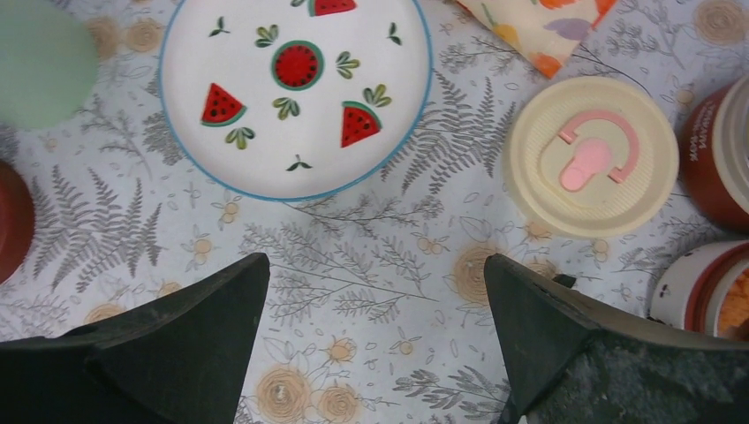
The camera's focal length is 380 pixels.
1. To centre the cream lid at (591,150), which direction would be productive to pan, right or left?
right
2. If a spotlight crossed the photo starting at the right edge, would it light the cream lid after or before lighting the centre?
before
